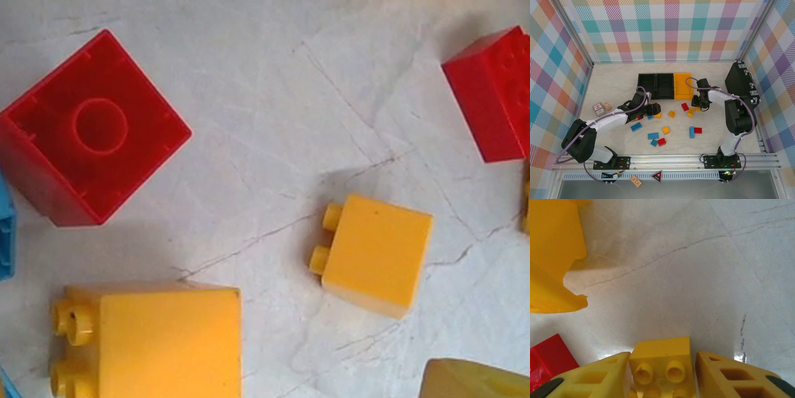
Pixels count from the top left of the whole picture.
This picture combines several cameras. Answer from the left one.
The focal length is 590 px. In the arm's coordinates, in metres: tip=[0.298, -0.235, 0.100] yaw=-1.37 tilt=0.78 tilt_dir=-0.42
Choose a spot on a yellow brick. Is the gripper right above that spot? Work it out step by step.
Yellow brick: at (146, 355)
Where the gripper would land: (102, 354)
Offset right in the image ≈ 0.011 m
Offset up in the image ≈ -0.001 m
Image right, in the arm's axes = (cos(yaw), sin(yaw)) = (cos(-1.37), sin(-1.37)) = (0.199, -0.980)
Image up, in the arm's axes = (-sin(yaw), cos(yaw)) = (0.980, 0.199)
Move = offset right × image right + offset up × image up = 0.011 × (0.199, -0.980) + (-0.001) × (0.980, 0.199) = (0.001, -0.011) m
Target = tip + move = (0.298, -0.235) + (0.001, -0.011) = (0.299, -0.246) m
Distance to move = √(0.001² + (-0.011)²) = 0.011 m
Lined up (within 0.02 m)? 0.011 < 0.02, so yes
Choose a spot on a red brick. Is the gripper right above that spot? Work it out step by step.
Red brick: at (85, 127)
Where the gripper would land: (102, 354)
Offset right in the image ≈ -0.008 m
Offset up in the image ≈ 0.051 m
Image right, in the arm's axes = (cos(yaw), sin(yaw)) = (cos(-1.37), sin(-1.37)) = (0.199, -0.980)
Image up, in the arm's axes = (-sin(yaw), cos(yaw)) = (0.980, 0.199)
Move = offset right × image right + offset up × image up = -0.008 × (0.199, -0.980) + 0.051 × (0.980, 0.199) = (0.048, 0.018) m
Target = tip + move = (0.298, -0.235) + (0.048, 0.018) = (0.346, -0.217) m
Distance to move = √(0.048² + 0.018²) = 0.051 m
Lined up (within 0.02 m)? 0.051 ≥ 0.02, so no
